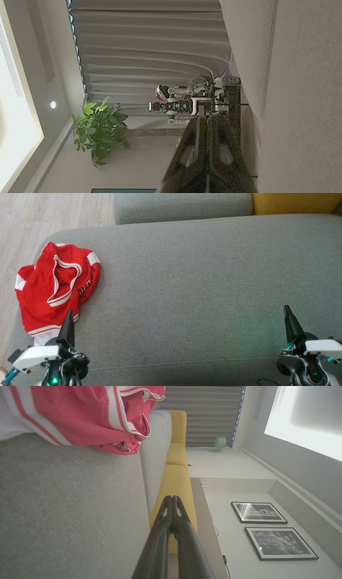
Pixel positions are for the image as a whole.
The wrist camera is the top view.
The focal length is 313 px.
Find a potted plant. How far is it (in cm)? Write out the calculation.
Pixel: (100, 129)
Endpoints: (98, 102), (102, 165)
Apparent size = √((102 - 98)² + (165 - 102)²) = 63 px
Real size ≈ 77.0 cm
Depth = focal length × real size / apparent size = 313 × 77.0 / 63 = 382.6 cm
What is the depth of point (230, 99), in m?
3.286
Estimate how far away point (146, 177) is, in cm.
357.9
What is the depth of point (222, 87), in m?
3.406
